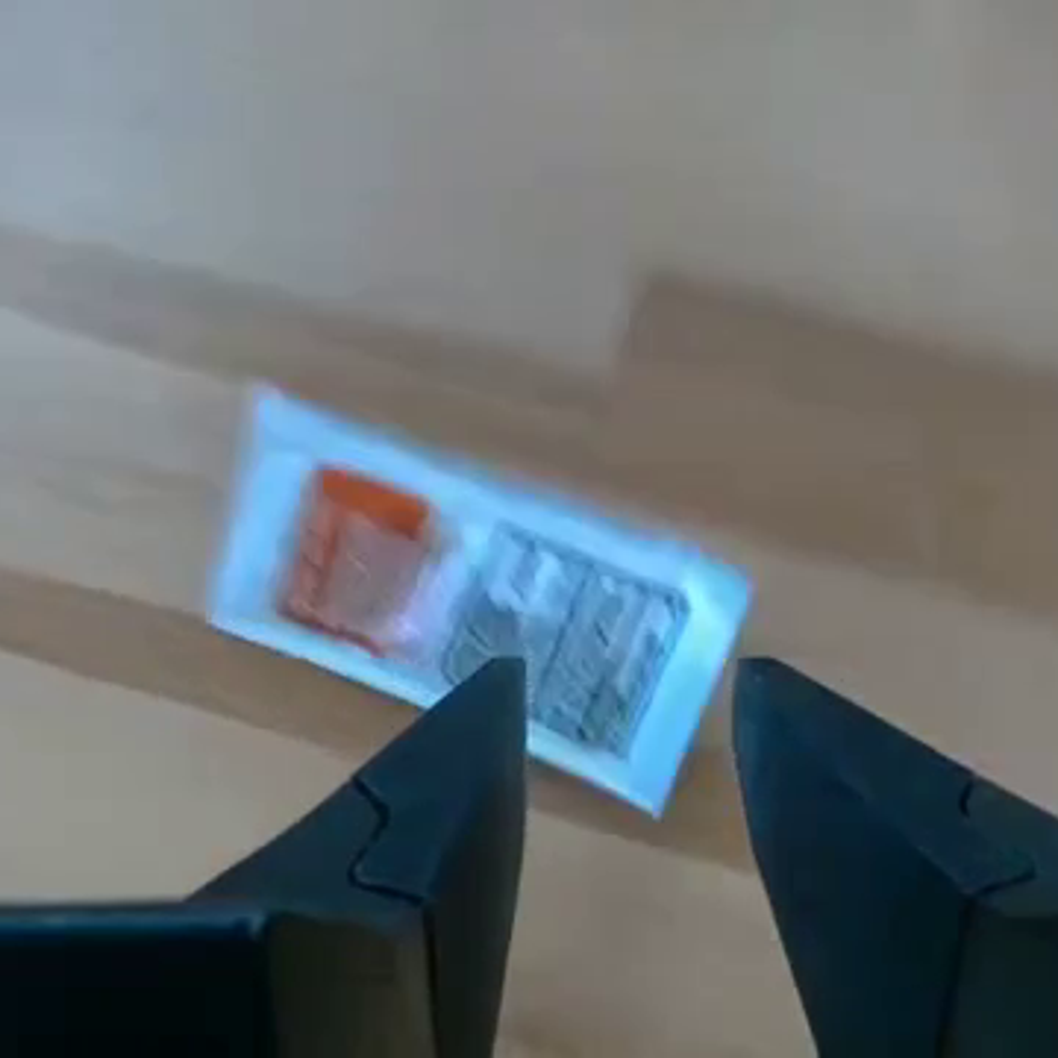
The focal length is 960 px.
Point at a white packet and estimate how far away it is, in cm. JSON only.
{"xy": [407, 568], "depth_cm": 11.6}
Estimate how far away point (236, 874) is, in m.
0.062
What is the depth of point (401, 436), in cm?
11.1
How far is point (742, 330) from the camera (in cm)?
10.6
